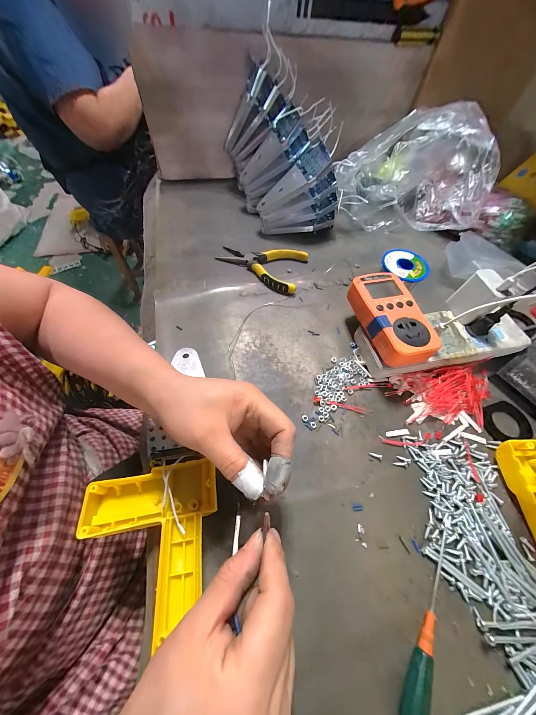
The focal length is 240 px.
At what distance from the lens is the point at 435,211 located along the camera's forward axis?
479 mm

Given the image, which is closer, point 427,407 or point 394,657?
point 394,657

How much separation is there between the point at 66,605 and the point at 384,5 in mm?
933

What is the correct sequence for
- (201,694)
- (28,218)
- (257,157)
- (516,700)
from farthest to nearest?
(28,218) → (257,157) → (516,700) → (201,694)

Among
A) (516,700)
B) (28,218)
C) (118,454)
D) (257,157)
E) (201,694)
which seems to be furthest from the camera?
(28,218)

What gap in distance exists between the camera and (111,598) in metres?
0.268

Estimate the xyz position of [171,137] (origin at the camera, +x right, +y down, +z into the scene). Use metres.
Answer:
(-0.199, -0.454, 0.505)

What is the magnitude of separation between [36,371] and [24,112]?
913mm

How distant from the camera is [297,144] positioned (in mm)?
425

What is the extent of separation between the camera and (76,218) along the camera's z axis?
1583 millimetres

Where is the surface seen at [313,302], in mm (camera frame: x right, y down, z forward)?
(72, -86, 385)

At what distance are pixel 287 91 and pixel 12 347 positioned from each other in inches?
23.11

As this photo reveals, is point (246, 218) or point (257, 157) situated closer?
point (257, 157)

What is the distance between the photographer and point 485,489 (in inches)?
10.25

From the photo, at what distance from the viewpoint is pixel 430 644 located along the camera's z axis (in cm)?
19.4

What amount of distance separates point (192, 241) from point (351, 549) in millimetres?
502

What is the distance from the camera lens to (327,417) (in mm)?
291

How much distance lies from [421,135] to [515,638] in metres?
0.701

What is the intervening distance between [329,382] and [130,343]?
227 mm

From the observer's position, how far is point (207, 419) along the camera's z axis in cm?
17.0

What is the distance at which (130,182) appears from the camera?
2.025ft

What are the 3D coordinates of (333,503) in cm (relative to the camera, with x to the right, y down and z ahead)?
(6.7, 14.9, 24.9)

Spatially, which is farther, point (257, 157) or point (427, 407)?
point (257, 157)
